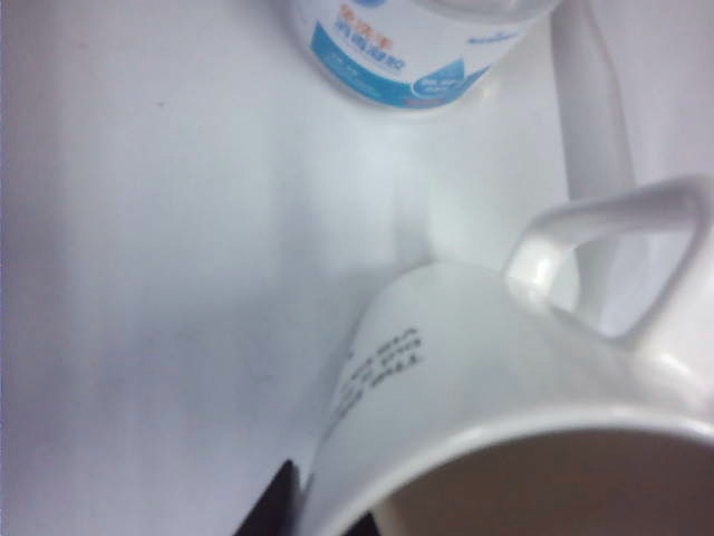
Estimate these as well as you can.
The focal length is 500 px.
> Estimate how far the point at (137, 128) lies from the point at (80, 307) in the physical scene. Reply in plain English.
In the real scene, the point at (80, 307) and the point at (137, 128) are separated by 6.4cm, point to point.
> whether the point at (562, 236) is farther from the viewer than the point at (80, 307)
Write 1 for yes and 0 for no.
1
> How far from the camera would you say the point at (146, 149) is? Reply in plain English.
The camera is separated from the point at (146, 149) by 17.7cm.
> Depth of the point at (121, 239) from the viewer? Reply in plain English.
Seen from the camera, the point at (121, 239) lies at a depth of 17.2cm.
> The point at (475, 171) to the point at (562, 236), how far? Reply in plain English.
A straight line from the point at (475, 171) to the point at (562, 236) would be 4.5cm long.
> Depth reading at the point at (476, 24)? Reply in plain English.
The range from the camera to the point at (476, 24) is 14.3cm.
